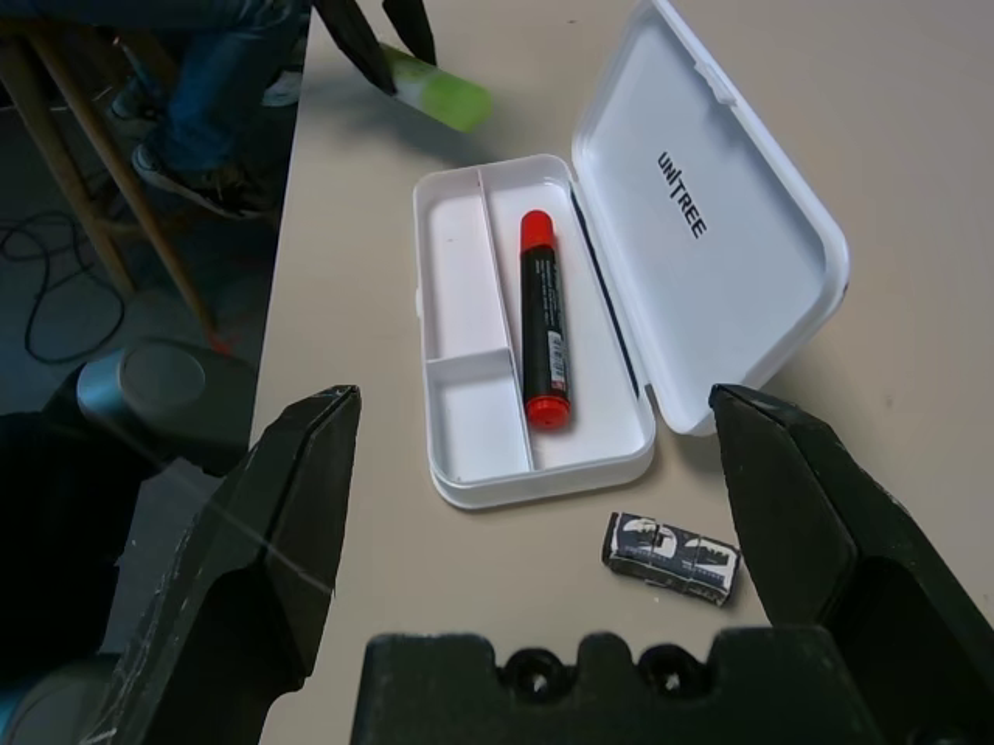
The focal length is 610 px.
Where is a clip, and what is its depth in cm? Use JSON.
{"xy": [668, 556], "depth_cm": 18.6}
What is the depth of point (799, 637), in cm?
6.1
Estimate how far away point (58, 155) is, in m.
1.120
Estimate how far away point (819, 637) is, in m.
0.061
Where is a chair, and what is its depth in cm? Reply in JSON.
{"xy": [103, 143], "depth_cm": 105.2}
